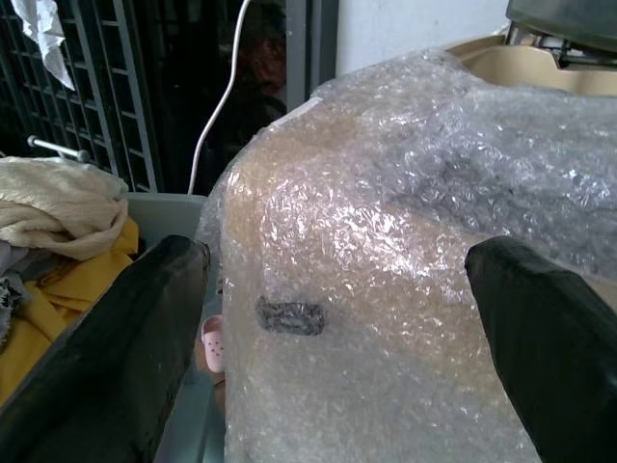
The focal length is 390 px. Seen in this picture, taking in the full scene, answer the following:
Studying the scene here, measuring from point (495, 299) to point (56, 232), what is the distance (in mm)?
423

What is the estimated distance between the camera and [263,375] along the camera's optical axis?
0.246 meters

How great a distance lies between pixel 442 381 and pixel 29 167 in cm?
44.7

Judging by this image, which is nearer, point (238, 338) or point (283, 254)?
point (283, 254)

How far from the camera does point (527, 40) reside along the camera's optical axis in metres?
0.424

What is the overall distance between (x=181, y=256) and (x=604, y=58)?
0.474 m

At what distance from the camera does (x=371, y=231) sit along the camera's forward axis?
7.00 inches

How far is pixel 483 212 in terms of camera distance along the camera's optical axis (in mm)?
158

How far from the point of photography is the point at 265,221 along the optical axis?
0.724 ft

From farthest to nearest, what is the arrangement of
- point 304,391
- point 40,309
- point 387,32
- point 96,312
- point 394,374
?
point 387,32 > point 40,309 > point 304,391 > point 394,374 > point 96,312

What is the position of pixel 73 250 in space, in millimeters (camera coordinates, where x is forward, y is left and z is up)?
(399, 237, -25)

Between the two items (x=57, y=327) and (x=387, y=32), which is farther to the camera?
(x=387, y=32)

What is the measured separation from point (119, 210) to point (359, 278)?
37.5cm

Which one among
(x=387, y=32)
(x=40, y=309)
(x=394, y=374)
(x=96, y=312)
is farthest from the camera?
(x=387, y=32)

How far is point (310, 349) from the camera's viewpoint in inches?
8.48

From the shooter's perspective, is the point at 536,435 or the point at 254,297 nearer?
the point at 536,435

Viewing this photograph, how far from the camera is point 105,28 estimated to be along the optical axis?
1223 mm

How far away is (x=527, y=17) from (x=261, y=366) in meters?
0.447

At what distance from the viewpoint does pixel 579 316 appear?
0.065 meters

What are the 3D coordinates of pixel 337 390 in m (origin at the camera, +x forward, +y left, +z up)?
(0.219, -0.018, -0.092)

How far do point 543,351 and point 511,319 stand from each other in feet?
0.039

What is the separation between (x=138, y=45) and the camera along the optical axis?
1.213 metres

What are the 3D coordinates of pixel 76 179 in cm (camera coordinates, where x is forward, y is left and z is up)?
(43.2, 25.3, 5.1)
